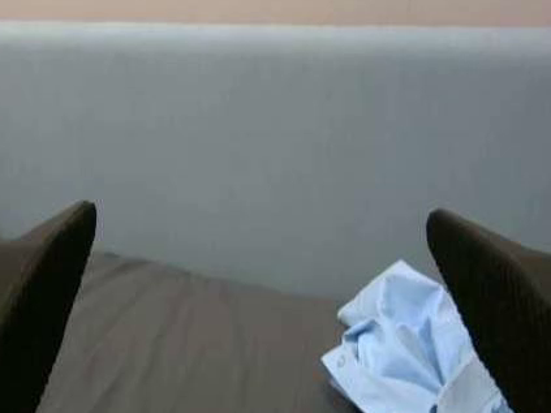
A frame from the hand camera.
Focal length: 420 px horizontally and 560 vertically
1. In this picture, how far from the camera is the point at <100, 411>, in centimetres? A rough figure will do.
42 cm
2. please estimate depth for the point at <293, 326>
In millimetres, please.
603 mm
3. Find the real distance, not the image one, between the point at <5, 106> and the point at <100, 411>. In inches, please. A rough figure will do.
24 in
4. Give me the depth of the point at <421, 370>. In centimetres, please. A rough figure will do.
46 cm
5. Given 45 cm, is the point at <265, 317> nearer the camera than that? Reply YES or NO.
NO
